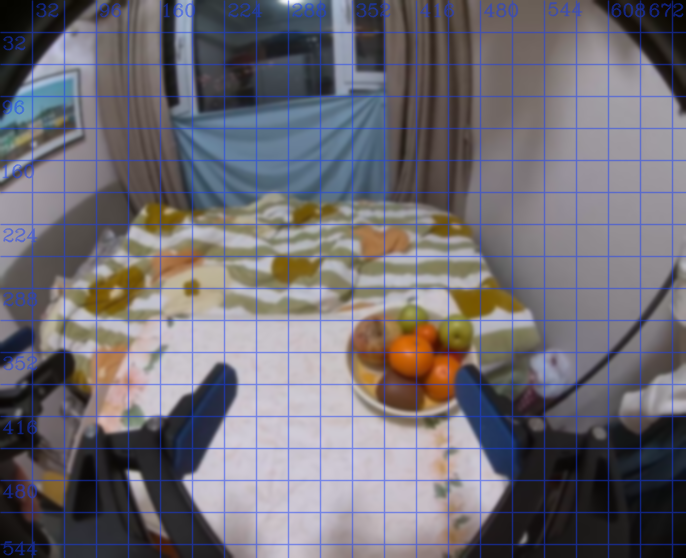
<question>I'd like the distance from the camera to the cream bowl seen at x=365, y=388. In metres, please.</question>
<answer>0.352</answer>
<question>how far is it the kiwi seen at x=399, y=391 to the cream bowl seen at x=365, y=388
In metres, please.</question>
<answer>0.060</answer>
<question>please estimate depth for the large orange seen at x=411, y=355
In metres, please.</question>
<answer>0.313</answer>
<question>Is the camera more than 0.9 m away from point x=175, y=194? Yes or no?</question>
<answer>Yes.</answer>
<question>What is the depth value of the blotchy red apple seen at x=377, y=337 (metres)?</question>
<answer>0.358</answer>
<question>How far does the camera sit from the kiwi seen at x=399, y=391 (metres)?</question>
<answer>0.309</answer>
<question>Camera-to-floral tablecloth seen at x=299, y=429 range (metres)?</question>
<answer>0.316</answer>
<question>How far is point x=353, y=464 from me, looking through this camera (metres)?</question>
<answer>0.277</answer>
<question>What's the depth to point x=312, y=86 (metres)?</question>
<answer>1.143</answer>
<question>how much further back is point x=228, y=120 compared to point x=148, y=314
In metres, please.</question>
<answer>0.449</answer>
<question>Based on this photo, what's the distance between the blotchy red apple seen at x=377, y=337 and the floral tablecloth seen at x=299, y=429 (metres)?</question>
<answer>0.166</answer>
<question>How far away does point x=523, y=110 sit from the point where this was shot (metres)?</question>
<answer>0.622</answer>
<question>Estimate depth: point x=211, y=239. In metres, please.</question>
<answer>0.958</answer>
